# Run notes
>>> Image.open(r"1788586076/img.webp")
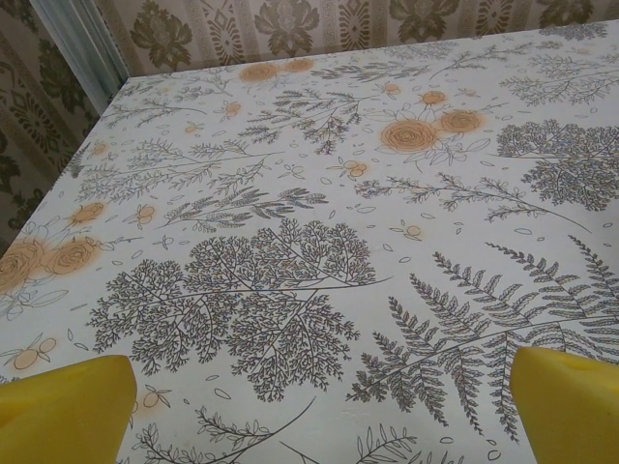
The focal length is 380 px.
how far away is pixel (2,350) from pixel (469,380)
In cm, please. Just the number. 23.3
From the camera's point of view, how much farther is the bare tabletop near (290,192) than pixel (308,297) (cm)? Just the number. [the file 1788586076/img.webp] 5.5
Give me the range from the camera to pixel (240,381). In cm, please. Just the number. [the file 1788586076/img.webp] 17.0
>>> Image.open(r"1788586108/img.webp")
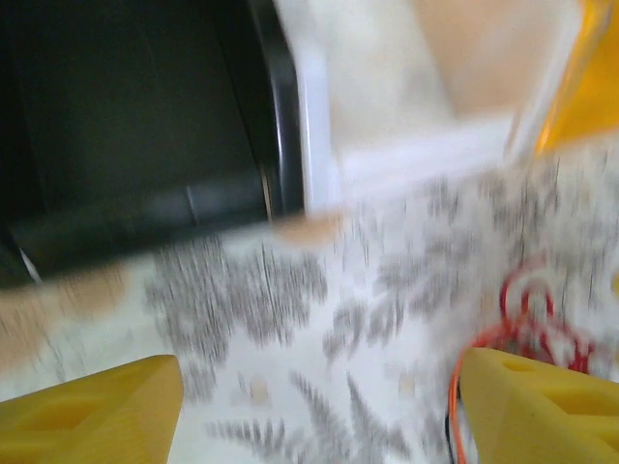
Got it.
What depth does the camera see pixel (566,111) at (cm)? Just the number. 18.3
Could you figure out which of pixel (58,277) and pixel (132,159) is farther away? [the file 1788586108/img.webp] pixel (132,159)
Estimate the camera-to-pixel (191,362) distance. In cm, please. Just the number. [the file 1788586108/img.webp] 17.2
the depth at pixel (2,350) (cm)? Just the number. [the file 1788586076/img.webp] 19.6
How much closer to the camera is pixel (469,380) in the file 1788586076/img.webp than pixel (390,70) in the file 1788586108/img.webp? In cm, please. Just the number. 6.0
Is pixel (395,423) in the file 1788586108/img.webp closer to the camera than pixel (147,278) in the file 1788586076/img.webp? Yes
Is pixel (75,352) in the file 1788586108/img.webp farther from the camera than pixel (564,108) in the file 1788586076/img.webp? No
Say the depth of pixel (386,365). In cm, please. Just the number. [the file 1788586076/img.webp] 16.7
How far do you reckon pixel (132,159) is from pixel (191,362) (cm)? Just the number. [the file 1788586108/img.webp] 10.1
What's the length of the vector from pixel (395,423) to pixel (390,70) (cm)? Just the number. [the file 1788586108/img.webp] 19.1
